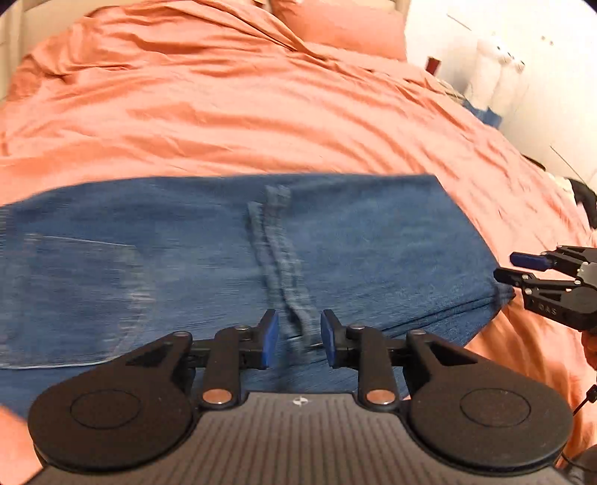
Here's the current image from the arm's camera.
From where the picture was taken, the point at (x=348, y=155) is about 15.0 inches away.
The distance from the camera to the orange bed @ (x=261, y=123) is 15.6 inches.
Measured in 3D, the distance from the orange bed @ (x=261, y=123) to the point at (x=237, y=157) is 4.0 inches.
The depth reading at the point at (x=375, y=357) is 3.2 inches.
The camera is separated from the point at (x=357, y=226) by 11.4 inches.
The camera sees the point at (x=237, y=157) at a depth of 13.2 inches.
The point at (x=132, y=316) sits 7.3 inches from the camera.
